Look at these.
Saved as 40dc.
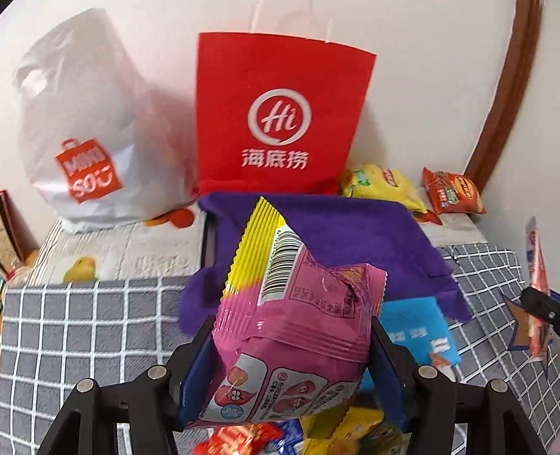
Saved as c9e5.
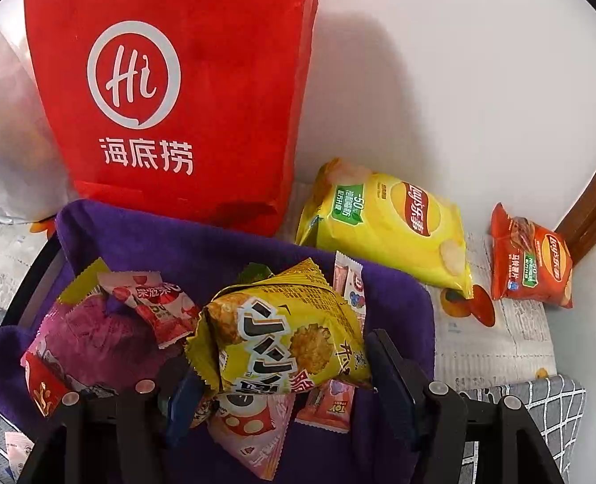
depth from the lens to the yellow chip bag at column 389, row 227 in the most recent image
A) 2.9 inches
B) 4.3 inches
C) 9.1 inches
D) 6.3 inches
C
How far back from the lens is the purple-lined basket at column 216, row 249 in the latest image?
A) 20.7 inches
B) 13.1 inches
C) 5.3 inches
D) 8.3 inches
D
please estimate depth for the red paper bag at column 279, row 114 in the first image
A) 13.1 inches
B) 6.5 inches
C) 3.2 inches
A
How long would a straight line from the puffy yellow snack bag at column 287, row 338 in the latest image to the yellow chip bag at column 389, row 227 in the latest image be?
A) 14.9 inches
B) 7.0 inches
B
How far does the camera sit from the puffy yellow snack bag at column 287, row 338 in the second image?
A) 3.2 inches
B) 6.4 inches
A
